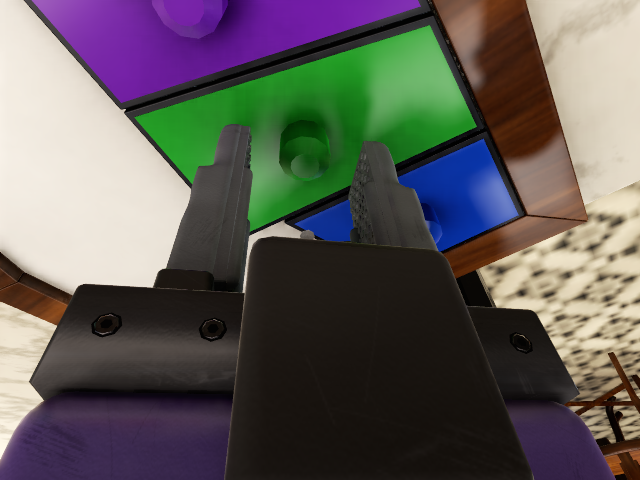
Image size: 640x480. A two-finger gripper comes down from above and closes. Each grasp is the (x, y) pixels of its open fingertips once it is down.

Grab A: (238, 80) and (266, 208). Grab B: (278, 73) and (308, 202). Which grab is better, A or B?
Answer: B

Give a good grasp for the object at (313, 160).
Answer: [[253, 146], [353, 143]]

